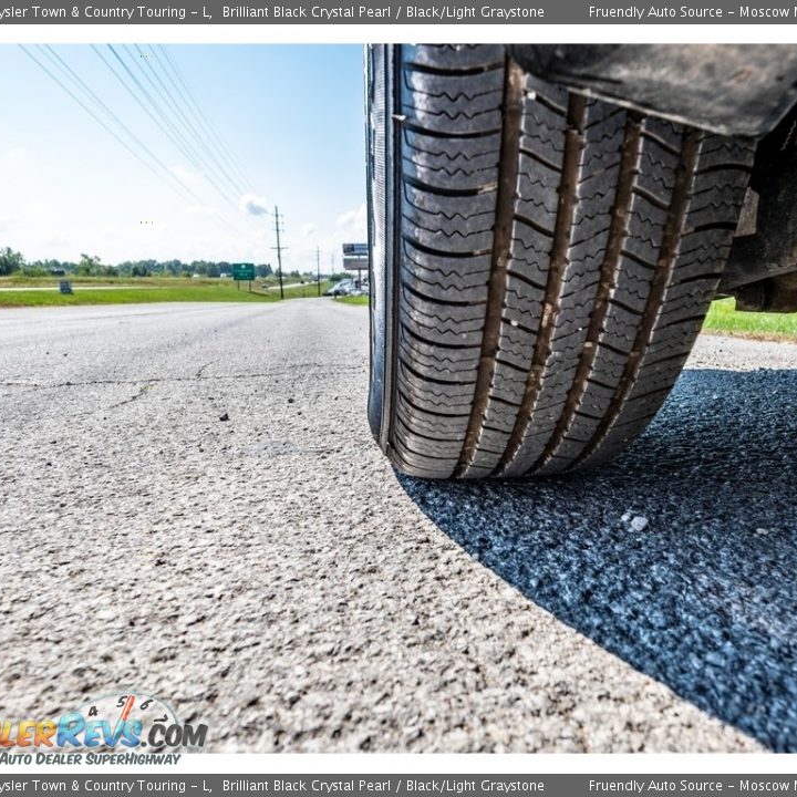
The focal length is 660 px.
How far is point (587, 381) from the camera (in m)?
0.509
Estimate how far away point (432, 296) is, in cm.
45.1
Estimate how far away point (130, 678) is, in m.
0.353
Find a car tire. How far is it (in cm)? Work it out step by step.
Pixel: (529, 264)
Edges: (523, 473), (536, 78)
Apparent size = √((536 - 523)² + (473 - 78)²) = 395 px
Physical size ≈ 27.0 cm
Depth = focal length × physical size / apparent size = 660 × 27.0 / 395 = 45.1 cm
